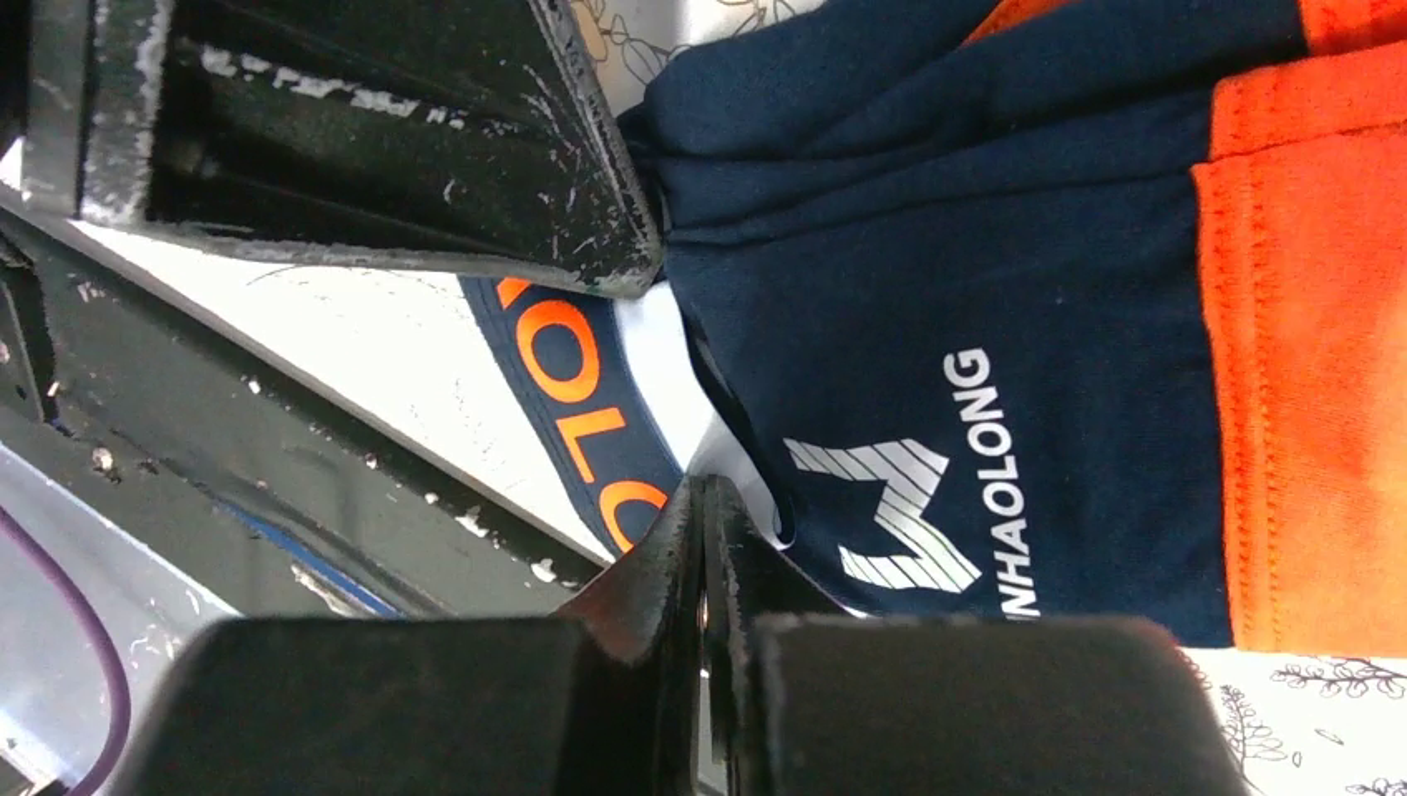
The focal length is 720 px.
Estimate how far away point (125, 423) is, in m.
0.269
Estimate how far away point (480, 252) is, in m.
0.114
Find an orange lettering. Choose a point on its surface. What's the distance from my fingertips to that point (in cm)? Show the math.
Where the fingertips would meet: pixel (706, 494), depth ~ 14.9 cm
Orange lettering: pixel (550, 314), depth ~ 14.5 cm
Forward = object depth - fingertip depth = 14.5 - 14.9 = -0.4 cm
Right of the fingertips ~ -3.2 cm
Down from the fingertips ~ -3.7 cm
Total distance = sqrt(forward**2 + right**2 + down**2) = sqrt((-0.4)**2 + (-3.2)**2 + (-3.7)**2) = 4.9 cm
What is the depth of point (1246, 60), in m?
0.083
